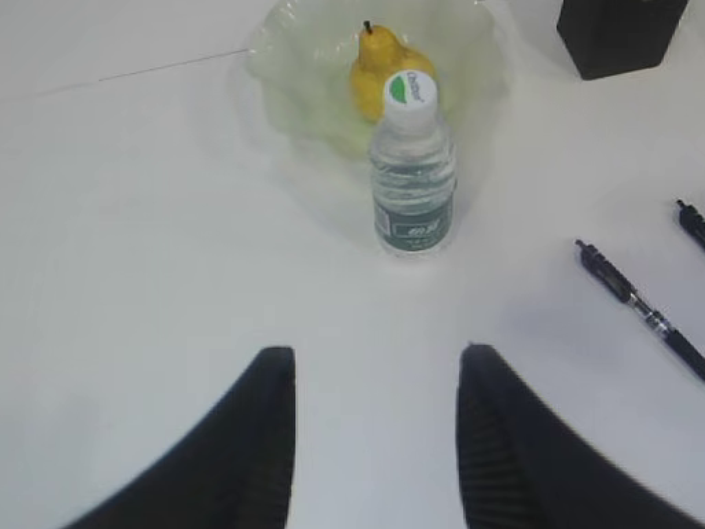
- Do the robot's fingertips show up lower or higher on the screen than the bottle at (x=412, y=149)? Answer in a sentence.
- In the photo, the robot's fingertips appear lower than the bottle at (x=412, y=149).
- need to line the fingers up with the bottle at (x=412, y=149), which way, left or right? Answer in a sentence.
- In the photo, the bottle at (x=412, y=149) is found to the right of the gripper.
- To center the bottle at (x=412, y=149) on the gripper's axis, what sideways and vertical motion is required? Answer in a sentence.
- In the gripper's own frame, pointing the fingers straight at the bottle at (x=412, y=149) calls for a shift of 1.0 inches right and 1.4 inches down.
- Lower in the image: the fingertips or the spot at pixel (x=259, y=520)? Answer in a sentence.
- The spot at pixel (x=259, y=520) is lower in the image.
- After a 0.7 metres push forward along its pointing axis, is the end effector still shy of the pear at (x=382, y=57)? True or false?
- False
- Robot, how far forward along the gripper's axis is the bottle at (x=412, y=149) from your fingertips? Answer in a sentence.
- The fingertips would come level with the bottle at (x=412, y=149) after a forward move of 11.7 inches.
